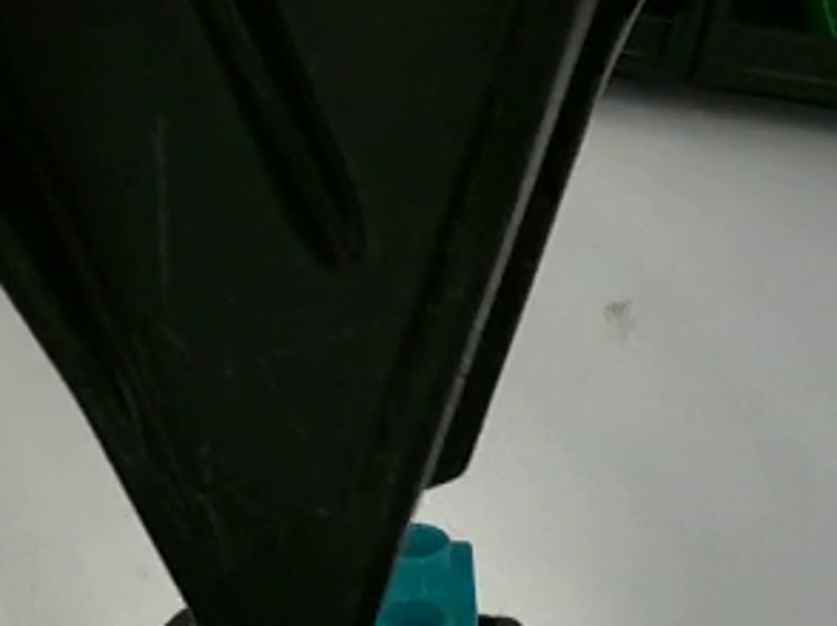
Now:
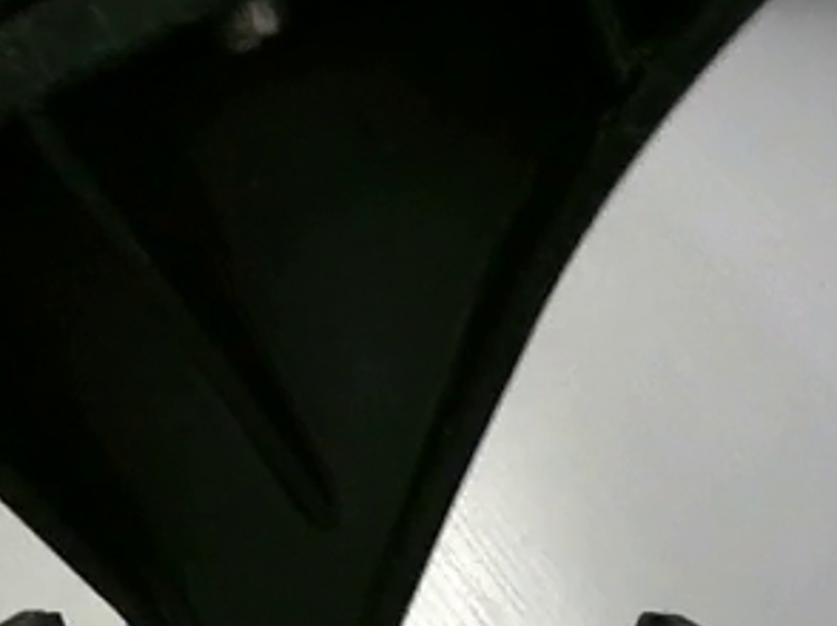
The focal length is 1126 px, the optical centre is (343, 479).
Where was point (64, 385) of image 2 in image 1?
moved
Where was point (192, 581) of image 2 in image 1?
moved
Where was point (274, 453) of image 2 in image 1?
moved
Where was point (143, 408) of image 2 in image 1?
moved
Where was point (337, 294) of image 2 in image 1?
moved
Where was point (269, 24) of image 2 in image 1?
moved
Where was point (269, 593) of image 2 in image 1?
moved
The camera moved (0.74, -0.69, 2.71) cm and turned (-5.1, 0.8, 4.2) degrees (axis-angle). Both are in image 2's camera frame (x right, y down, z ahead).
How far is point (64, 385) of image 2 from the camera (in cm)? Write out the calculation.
In image 1: it moved, so can't triangulate
Estimated depth ≈ 10.0 cm
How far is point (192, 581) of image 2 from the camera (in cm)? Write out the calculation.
In image 1: it moved, so can't triangulate
Estimated depth ≈ 11.2 cm
